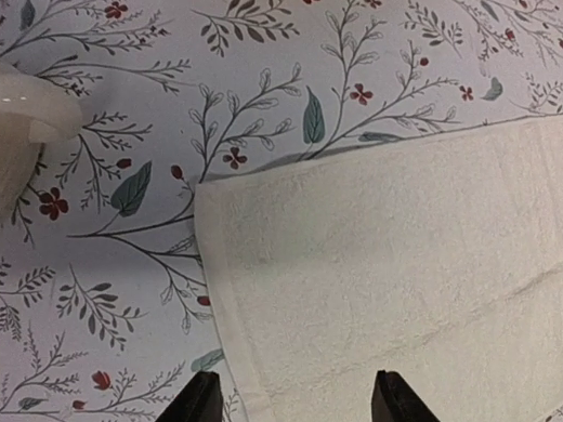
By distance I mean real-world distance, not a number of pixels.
**Question:** Straight-line distance, the spot at pixel (29, 385) to the spot at pixel (447, 14)?
**Answer:** around 383 mm

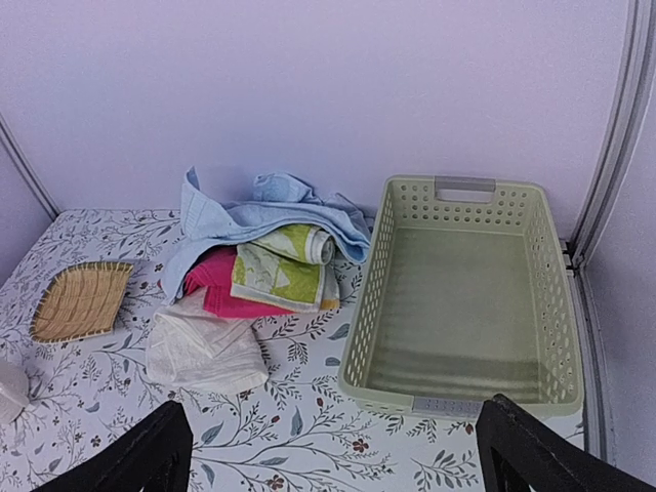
**Question:** Straight-line distance, the spot at pixel (151, 336) to the spot at pixel (221, 151)?
**Answer:** around 288 mm

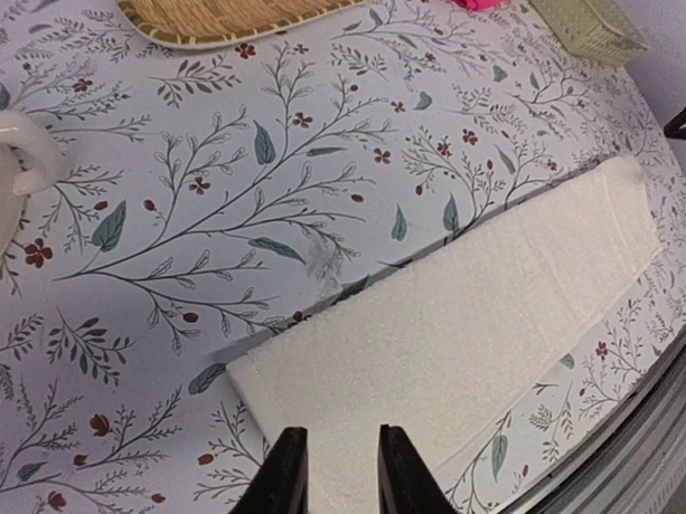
**Question:** Straight-line distance, the spot at pixel (520, 119) to the spot at pixel (181, 140)?
**Answer:** around 312 mm

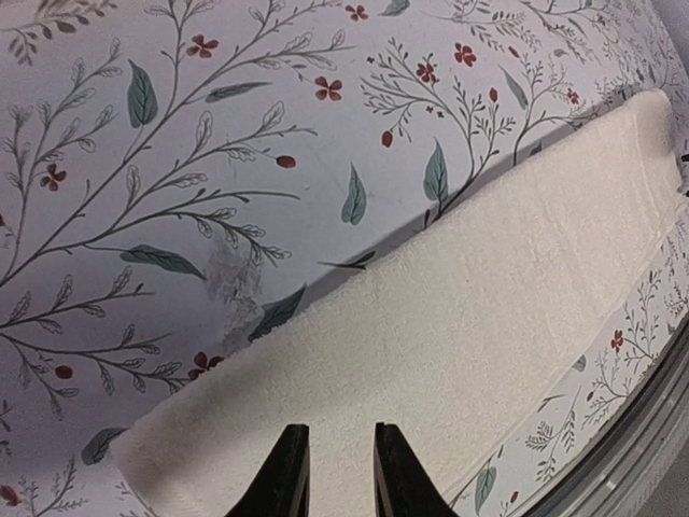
**Question:** Straight-line distance, the spot at pixel (92, 439) to the spot at pixel (365, 479)?
**Answer:** around 122 mm

